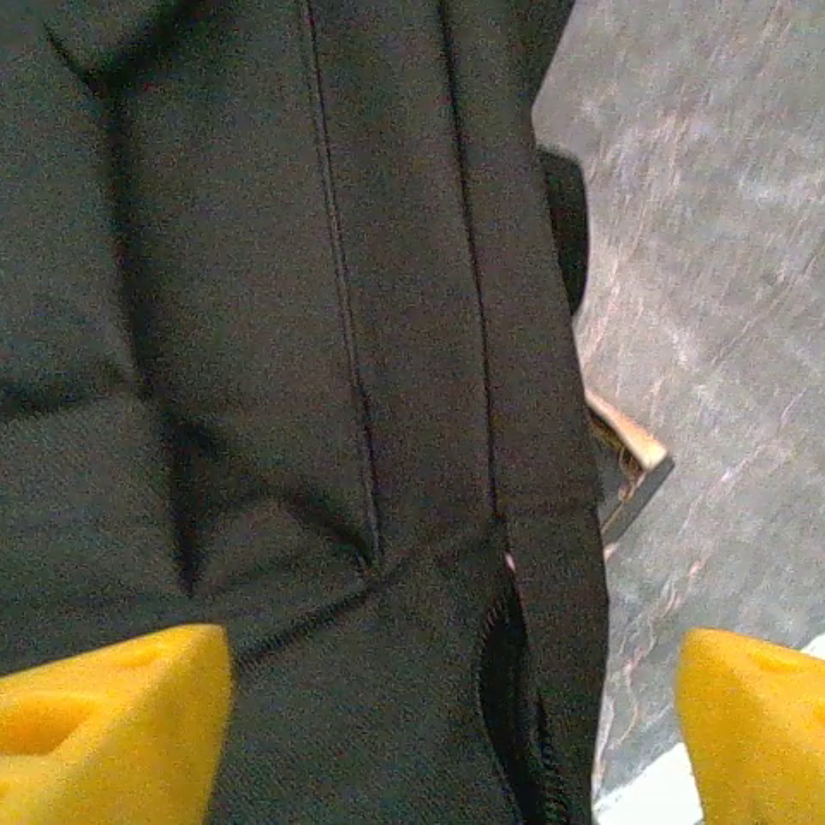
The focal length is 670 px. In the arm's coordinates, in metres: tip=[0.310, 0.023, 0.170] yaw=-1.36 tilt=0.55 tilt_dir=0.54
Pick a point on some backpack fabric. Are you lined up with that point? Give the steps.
Backpack fabric: at (241, 344)
Going straight down, the gripper lands at: (520, 557)
Gap right in the picture ≈ -0.082 m
Gap up in the picture ≈ 0.061 m
Picture right, in the arm's axes = (cos(yaw), sin(yaw)) = (cos(-1.36), sin(-1.36)) = (0.209, -0.978)
Picture up, in the arm's axes = (-sin(yaw), cos(yaw)) = (0.978, 0.209)
Move = gap right × picture right + gap up × picture up = -0.082 × (0.209, -0.978) + 0.061 × (0.978, 0.209) = (0.043, 0.093) m
Target = tip + move = (0.310, 0.023) + (0.043, 0.093) = (0.353, 0.116) m
Distance to move = √(0.043² + 0.093²) = 0.102 m
Lined up (within 0.02 m)? 0.102 ≥ 0.02, so no
